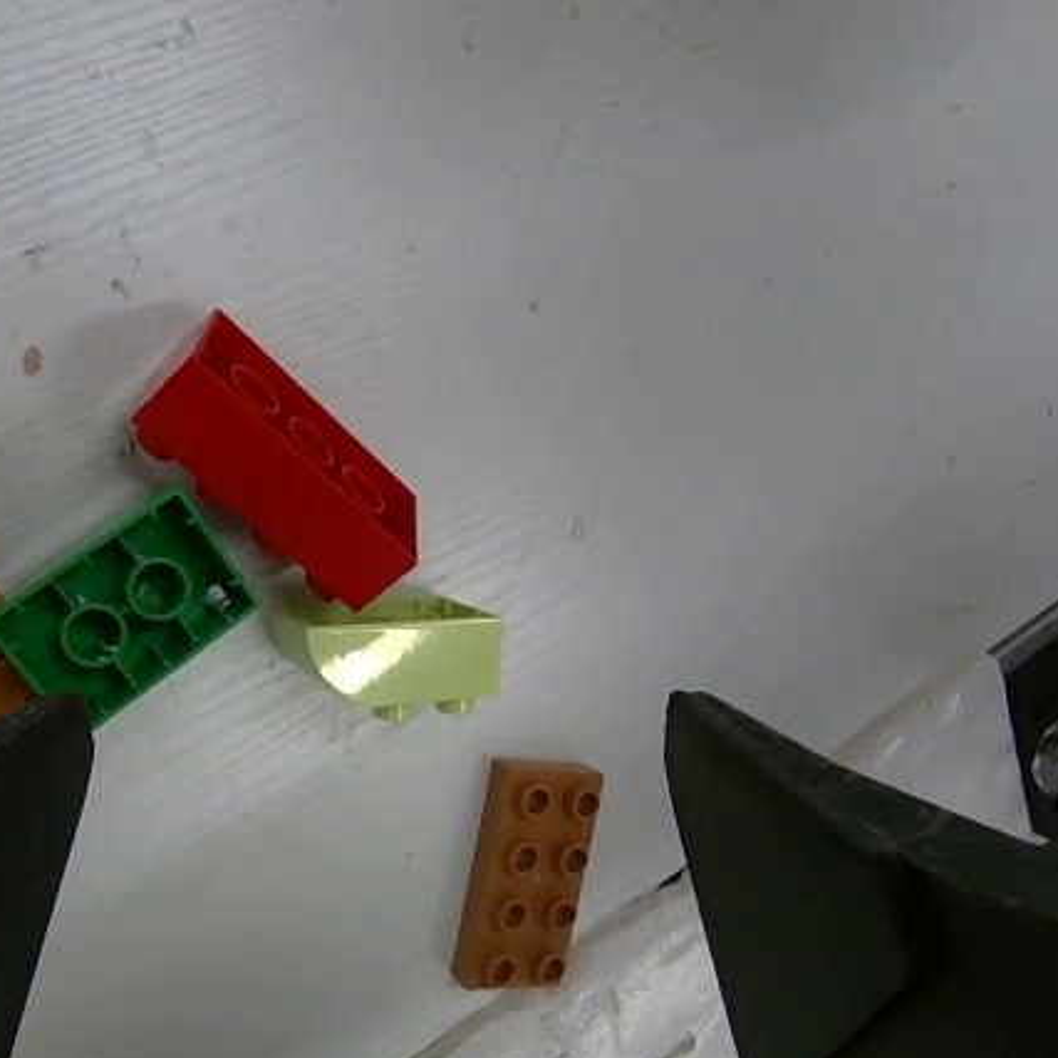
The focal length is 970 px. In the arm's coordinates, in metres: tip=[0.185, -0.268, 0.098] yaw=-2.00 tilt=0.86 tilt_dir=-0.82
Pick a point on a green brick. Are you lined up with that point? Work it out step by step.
Green brick: at (144, 593)
Where the gripper would land, going straight down: (232, 638)
Offset right in the picture ~ -0.023 m
Offset up in the picture ~ 0.014 m
Picture right, in the arm's axes = (cos(yaw), sin(yaw)) = (cos(-2.00), sin(-2.00)) = (-0.416, -0.909)
Picture up, in the arm's axes = (-sin(yaw), cos(yaw)) = (0.909, -0.416)
Move = offset right * picture right + offset up * picture up = -0.023 * (-0.416, -0.909) + 0.014 * (0.909, -0.416) = (0.022, 0.015) m
Target = tip + move = (0.185, -0.268) + (0.022, 0.015) = (0.207, -0.253) m
Distance to move = sqrt(0.022**2 + 0.015**2) = 0.027 m
Lined up (within 0.02 m)? 0.027 >= 0.02, so no
